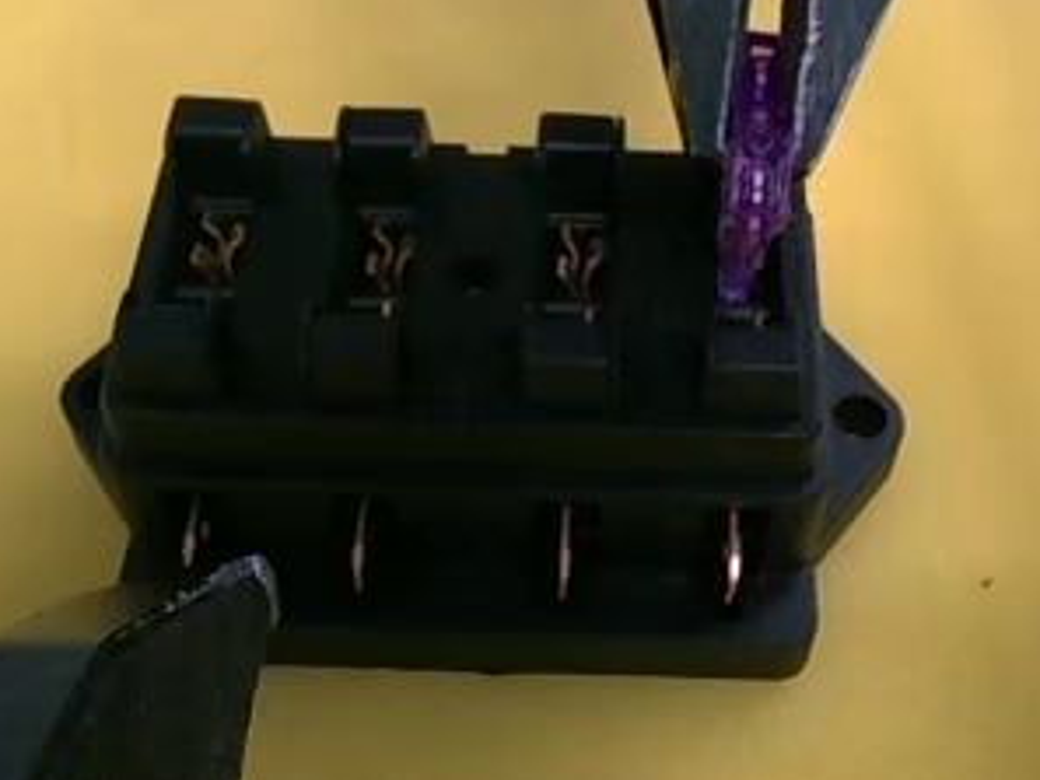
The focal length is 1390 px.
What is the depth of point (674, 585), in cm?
12.2
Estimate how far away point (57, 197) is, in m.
0.15
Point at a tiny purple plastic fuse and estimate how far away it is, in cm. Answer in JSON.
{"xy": [754, 180], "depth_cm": 10.7}
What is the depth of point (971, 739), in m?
0.12
